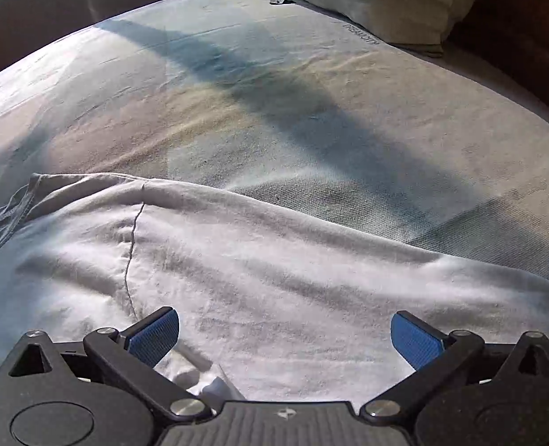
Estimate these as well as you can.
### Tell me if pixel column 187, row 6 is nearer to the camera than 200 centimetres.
Yes.

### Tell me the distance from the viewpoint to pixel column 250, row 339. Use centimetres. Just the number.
17.2

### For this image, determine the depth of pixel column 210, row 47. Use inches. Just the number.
18.6

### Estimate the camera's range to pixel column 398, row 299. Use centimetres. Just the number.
17.6

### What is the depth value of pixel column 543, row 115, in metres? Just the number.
0.300

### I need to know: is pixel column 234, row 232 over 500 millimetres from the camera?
No.

